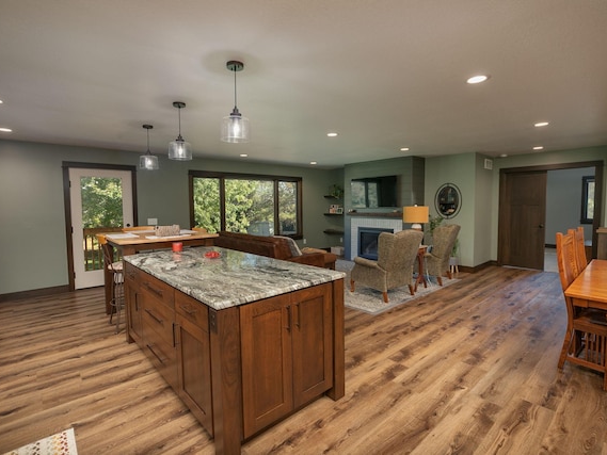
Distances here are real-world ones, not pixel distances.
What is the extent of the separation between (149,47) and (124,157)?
416 centimetres

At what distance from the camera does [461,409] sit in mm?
2159

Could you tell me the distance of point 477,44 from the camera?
2.01 m

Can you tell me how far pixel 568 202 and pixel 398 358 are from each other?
916 centimetres

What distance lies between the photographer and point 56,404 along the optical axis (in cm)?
216

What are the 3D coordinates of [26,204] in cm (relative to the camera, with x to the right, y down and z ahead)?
(-423, -36, 463)

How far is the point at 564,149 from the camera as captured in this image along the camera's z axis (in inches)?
238

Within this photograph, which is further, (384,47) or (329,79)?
(329,79)

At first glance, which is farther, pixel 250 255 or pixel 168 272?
pixel 250 255

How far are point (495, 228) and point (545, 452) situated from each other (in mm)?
5971

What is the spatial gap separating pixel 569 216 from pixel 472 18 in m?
9.78

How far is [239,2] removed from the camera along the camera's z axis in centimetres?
155

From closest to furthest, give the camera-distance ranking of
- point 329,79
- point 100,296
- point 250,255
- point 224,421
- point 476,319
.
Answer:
point 224,421 → point 329,79 → point 250,255 → point 476,319 → point 100,296

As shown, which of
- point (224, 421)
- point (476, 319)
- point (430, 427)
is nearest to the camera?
point (224, 421)

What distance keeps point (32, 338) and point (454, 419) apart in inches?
158

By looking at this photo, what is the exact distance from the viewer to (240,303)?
1615 millimetres

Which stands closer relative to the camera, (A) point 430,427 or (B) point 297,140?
(A) point 430,427

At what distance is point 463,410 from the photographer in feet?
7.05

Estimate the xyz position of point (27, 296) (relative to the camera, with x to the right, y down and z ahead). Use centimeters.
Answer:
(-424, 107, 466)

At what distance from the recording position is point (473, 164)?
20.3 ft

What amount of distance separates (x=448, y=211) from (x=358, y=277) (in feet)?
10.1

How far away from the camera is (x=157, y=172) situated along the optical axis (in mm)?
5866

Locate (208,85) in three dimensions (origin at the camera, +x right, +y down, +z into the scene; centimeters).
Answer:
(-79, -118, 259)
